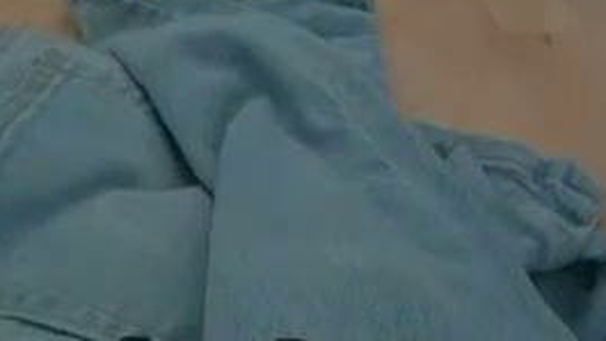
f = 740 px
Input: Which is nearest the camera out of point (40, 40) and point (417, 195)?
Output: Point (417, 195).
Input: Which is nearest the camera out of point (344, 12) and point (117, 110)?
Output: Point (117, 110).
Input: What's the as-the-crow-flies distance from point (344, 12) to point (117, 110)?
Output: Roughly 18 cm.
